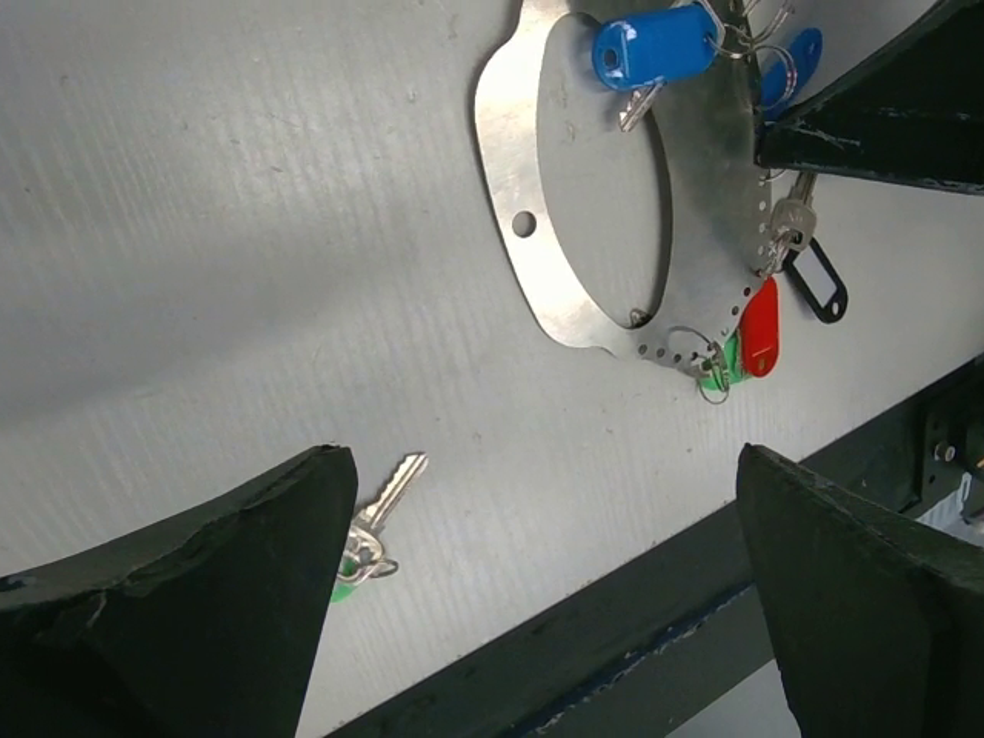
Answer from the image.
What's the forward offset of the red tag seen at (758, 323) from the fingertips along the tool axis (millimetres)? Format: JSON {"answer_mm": 133}
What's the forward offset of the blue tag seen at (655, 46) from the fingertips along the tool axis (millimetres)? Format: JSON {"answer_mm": 155}
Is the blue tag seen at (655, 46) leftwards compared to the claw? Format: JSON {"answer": false}
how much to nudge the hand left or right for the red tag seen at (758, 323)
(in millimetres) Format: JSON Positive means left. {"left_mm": -96}
